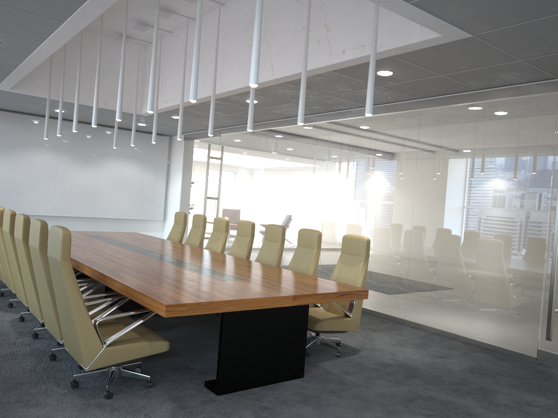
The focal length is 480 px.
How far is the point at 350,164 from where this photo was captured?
8605 millimetres

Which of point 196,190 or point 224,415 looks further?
point 196,190

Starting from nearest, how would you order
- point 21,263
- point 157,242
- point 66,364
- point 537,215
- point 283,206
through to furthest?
point 66,364, point 21,263, point 537,215, point 157,242, point 283,206

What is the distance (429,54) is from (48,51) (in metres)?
4.80

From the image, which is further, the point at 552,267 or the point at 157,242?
the point at 157,242

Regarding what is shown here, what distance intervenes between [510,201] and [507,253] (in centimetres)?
68

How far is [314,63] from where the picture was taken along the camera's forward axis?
620 cm

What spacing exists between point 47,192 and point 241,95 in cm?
696

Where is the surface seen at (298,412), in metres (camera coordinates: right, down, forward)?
(0.17, 1.70, 4.03)

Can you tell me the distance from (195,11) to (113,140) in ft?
19.6

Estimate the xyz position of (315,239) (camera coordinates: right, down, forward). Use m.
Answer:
(0.50, 0.41, 6.60)

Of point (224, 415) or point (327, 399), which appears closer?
point (224, 415)

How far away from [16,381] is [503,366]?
5.19 m

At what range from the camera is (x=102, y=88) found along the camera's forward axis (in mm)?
10171

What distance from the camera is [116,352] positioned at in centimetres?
400

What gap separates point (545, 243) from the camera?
5929 millimetres

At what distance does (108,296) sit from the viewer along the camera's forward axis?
21.7ft

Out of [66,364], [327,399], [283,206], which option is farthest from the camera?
[283,206]

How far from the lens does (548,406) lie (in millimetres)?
4591

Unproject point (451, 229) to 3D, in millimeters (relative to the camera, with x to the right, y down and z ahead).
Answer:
(2481, 302, 6951)

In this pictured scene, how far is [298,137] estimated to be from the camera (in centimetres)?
978

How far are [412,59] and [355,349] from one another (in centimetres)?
354

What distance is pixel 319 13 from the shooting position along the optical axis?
244 inches
